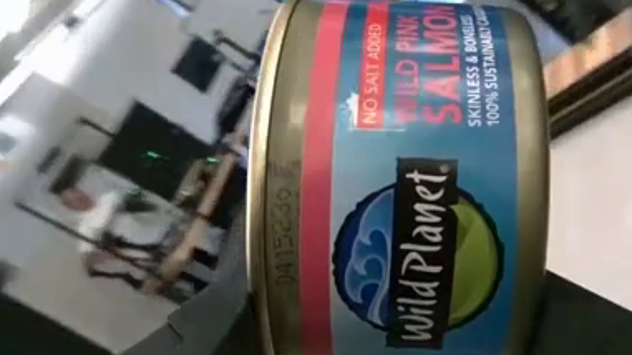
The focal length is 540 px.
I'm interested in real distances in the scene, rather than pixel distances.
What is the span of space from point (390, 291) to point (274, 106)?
33mm

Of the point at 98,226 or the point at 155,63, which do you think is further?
the point at 155,63

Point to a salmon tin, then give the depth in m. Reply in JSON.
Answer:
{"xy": [397, 194], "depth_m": 0.079}

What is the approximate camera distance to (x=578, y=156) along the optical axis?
716mm

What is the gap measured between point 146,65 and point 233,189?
1.351 meters

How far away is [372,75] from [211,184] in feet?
12.219

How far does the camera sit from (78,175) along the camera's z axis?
3.869m

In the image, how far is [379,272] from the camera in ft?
0.264

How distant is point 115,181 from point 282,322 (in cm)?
411.8

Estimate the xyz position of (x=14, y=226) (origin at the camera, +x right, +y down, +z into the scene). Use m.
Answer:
(-2.054, 0.334, 3.687)

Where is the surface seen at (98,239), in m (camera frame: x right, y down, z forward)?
(-1.519, 0.436, 3.783)

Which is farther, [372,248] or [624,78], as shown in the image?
[624,78]

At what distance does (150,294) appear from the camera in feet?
12.678

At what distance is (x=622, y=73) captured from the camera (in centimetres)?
71.2

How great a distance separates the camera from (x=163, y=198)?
3.953 metres

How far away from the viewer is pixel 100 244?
12.396 feet

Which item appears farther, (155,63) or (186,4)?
(186,4)

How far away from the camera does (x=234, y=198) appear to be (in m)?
3.891
